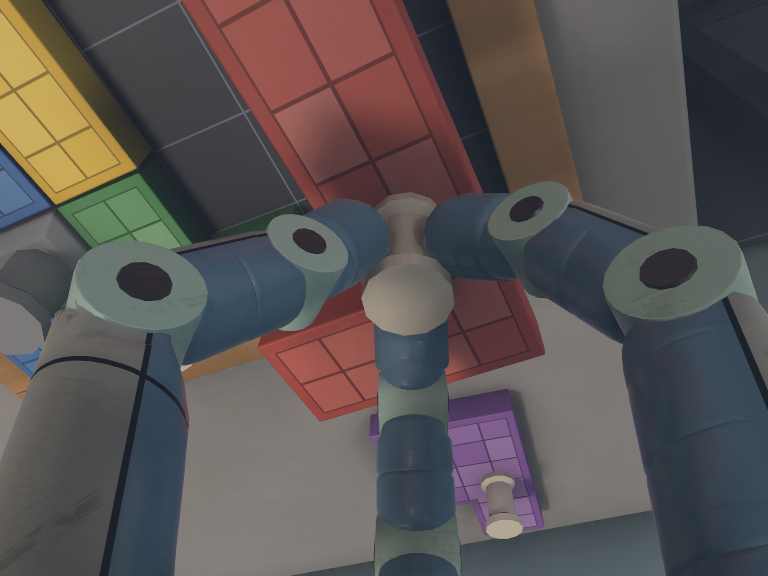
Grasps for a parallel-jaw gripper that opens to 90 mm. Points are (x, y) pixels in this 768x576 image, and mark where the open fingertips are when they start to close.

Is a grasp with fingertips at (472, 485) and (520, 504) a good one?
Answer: Yes

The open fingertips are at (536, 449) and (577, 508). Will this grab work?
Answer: No

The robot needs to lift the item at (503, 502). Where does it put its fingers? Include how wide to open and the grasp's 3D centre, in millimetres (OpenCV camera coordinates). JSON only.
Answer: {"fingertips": [[465, 486], [536, 495]], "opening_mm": 41, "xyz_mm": [67, 117, 331]}

